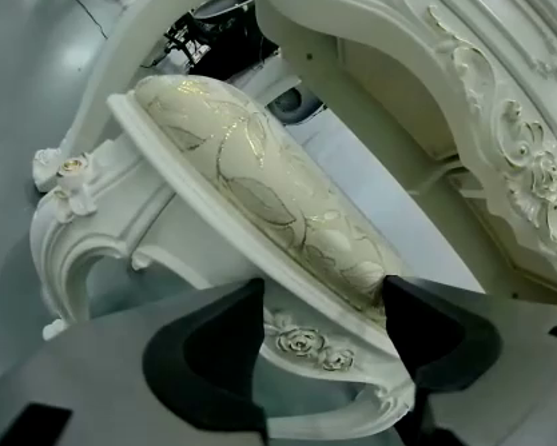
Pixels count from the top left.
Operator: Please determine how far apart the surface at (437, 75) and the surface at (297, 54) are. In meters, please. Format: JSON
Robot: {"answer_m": 0.414}
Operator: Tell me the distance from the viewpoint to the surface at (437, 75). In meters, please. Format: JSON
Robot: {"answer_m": 0.095}
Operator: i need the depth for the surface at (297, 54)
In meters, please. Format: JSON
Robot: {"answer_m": 0.378}
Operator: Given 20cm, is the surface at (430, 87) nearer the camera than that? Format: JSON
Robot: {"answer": true}
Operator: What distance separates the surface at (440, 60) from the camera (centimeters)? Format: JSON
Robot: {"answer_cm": 8.5}
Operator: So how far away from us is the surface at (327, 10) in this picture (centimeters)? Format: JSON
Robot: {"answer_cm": 10.7}
